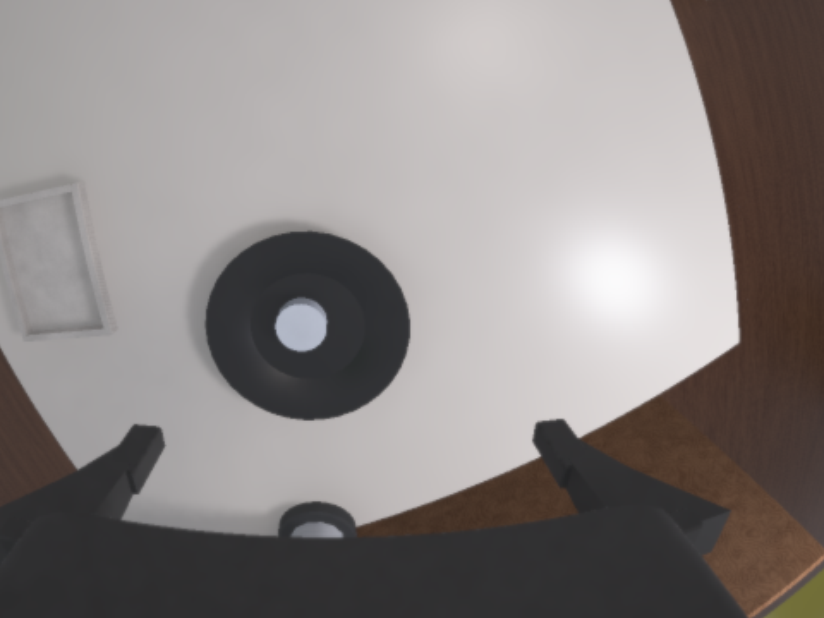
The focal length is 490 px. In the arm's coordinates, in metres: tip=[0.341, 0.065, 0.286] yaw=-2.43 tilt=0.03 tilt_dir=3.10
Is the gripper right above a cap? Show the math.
Cap: at (301, 325)
Spot straight below the gripper: (338, 220)
Error right in the image ≈ -0.034 m
Error up in the image ≈ -0.088 m
Image right, in the arm's axes = (cos(yaw), sin(yaw)) = (cos(-2.43), sin(-2.43)) = (-0.757, -0.653)
Image up, in the arm's axes = (-sin(yaw), cos(yaw)) = (0.653, -0.757)
Move = error right * image right + error up * image up = -0.034 * (-0.757, -0.653) + (-0.088) * (0.653, -0.757) = (-0.032, 0.089) m
New position = tip + move = (0.341, 0.065) + (-0.032, 0.089) = (0.309, 0.154) m
Distance to move = sqrt((-0.032)^2 + 0.089^2) = 0.095 m
Lined up (within 0.02 m)? 0.095 >= 0.02, so no
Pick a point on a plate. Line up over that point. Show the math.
Plate: at (347, 344)
Spot straight below the gripper: (338, 220)
Error right in the image ≈ 0.006 m
Error up in the image ≈ -0.115 m
Image right, in the arm's axes = (cos(yaw), sin(yaw)) = (cos(-2.43), sin(-2.43)) = (-0.757, -0.653)
Image up, in the arm's axes = (-sin(yaw), cos(yaw)) = (0.653, -0.757)
Move = error right * image right + error up * image up = 0.006 * (-0.757, -0.653) + (-0.115) * (0.653, -0.757) = (-0.080, 0.083) m
New position = tip + move = (0.341, 0.065) + (-0.080, 0.083) = (0.261, 0.148) m
Distance to move = sqrt((-0.080)^2 + 0.083^2) = 0.115 m
Lined up to begin with (within 0.02 m)? 0.115 >= 0.02, so no
